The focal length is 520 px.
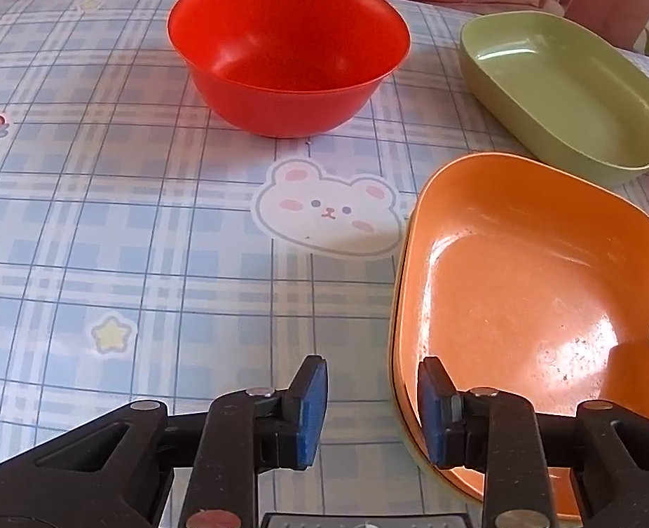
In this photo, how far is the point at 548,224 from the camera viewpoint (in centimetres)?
21.4

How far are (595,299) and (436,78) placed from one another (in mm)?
172

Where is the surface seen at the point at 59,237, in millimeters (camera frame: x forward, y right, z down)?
(208, -116, -11)

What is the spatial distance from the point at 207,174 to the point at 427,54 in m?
0.178

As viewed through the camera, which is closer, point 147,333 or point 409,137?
point 147,333

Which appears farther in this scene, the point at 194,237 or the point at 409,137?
the point at 409,137

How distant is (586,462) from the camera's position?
0.077 m

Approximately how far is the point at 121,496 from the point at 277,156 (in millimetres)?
205

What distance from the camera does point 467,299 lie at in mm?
197

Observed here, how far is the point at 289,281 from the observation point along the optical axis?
0.704ft

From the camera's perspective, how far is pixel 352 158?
0.258 metres

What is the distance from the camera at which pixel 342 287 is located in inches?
8.51

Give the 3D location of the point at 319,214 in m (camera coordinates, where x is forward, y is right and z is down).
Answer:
(0.235, -0.002, -0.022)

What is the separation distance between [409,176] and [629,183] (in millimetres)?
150

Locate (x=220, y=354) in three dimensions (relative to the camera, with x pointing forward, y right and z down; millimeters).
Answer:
(193, -39, 34)

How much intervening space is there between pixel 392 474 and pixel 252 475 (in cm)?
11.8

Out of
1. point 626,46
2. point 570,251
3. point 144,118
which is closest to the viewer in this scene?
point 570,251

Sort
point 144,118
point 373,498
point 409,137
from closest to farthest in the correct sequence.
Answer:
point 373,498, point 144,118, point 409,137

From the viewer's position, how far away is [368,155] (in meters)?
0.261

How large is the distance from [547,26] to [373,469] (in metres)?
0.323

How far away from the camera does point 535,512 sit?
0.060m

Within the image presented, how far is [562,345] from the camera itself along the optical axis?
197 millimetres

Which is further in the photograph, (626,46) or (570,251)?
(626,46)
